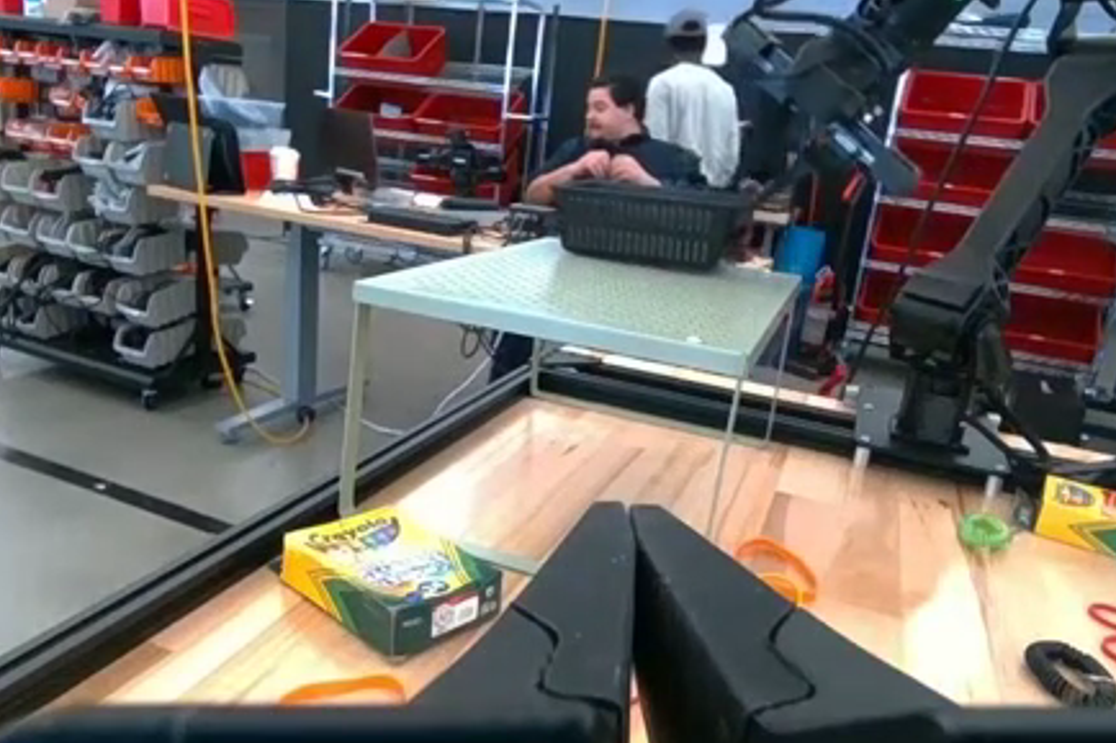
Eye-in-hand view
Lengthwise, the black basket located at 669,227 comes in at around 14.0 cm.
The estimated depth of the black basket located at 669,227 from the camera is 63.1 cm.
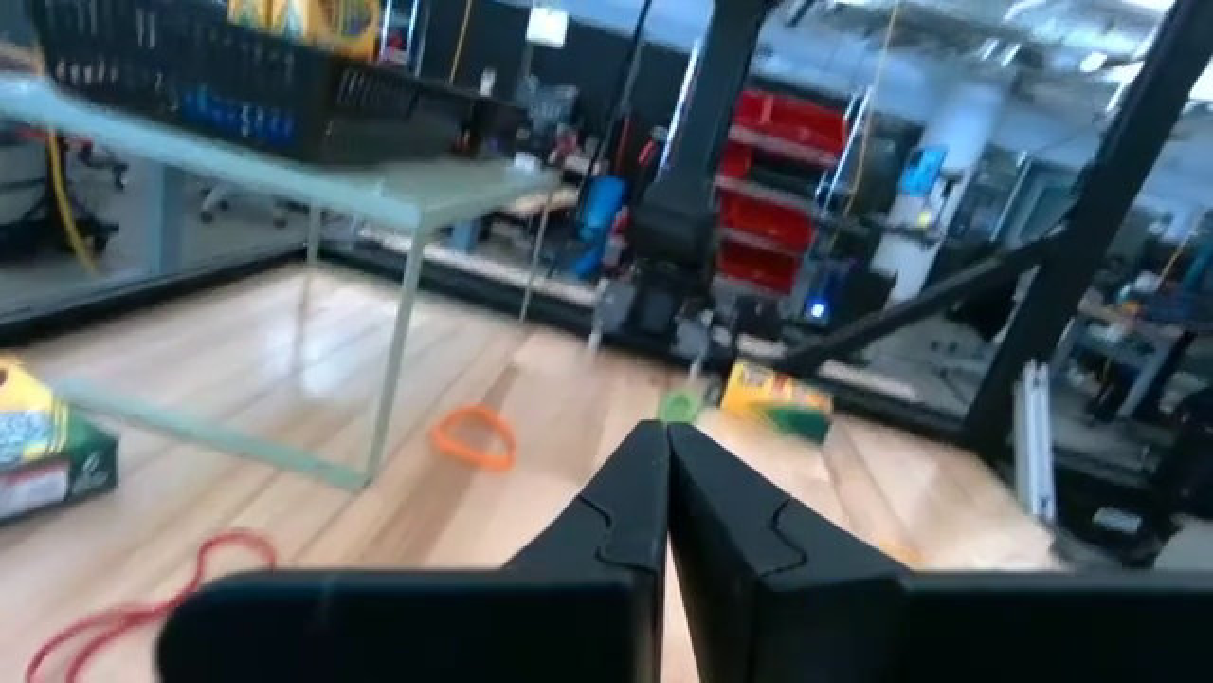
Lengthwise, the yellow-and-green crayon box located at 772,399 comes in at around 9.7 cm.
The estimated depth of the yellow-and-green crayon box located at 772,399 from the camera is 55.1 cm.
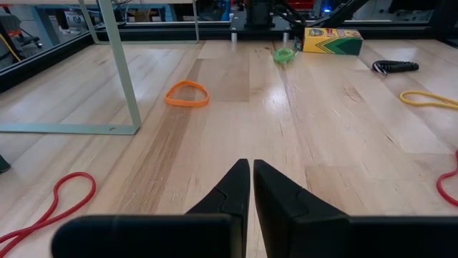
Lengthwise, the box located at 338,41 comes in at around 12.3 cm.
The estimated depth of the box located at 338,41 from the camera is 40.1 cm.
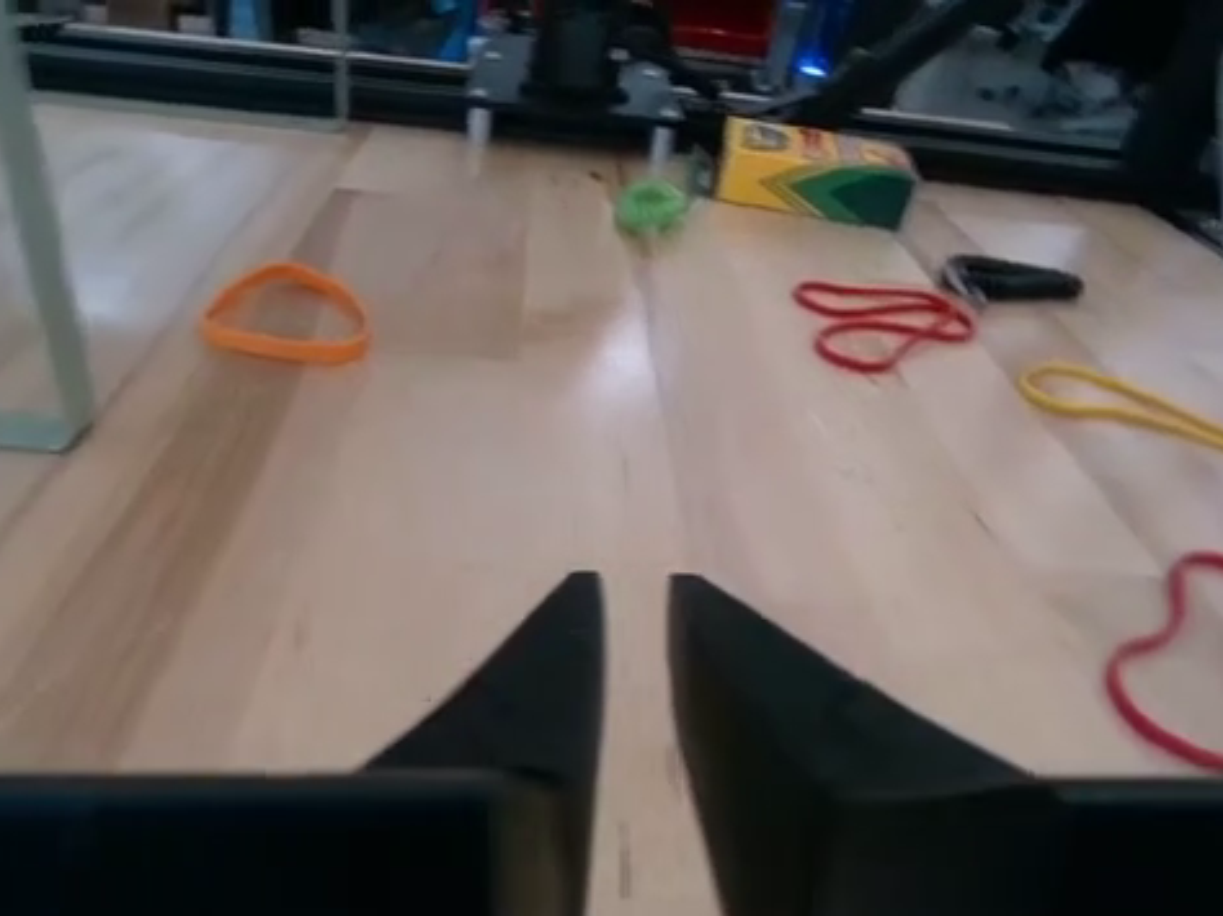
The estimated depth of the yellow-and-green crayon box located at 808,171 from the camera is 42.2 cm.
